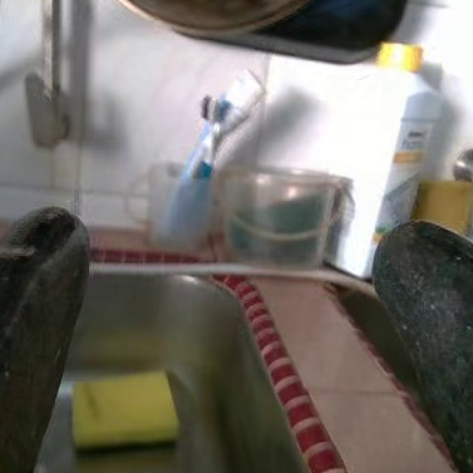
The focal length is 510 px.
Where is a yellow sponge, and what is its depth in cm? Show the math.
Position in the image: (126, 410)
Edge pixels: (73, 415), (174, 405)
Apparent size = √((174 − 73)² + (415 − 405)²) = 101 px
True size ≈ 9.3 cm
Depth = focal length × true size / apparent size = 510 × 9.3 / 101 = 47.0 cm
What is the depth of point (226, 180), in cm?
47.9
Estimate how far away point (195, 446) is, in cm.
45.7
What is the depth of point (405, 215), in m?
0.508
